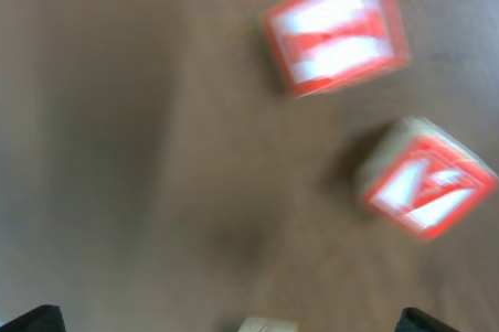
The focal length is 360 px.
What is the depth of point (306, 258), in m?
0.180
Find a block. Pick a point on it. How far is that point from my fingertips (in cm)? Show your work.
Where the fingertips would meet: at (222, 325), depth ≈ 9.5 cm
Block: at (337, 38), depth ≈ 11.1 cm
Ahead = object depth - fingertip depth = 11.1 - 9.5 = 1.6 cm
Right of the fingertips ≈ 3.6 cm
Down from the fingertips ≈ -8.4 cm
Total distance = √(ahead² + right² + down²) = √(1.6² + 3.6² + (-8.4)²) = 9.3 cm
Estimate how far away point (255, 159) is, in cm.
16.8
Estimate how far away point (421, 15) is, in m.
0.127
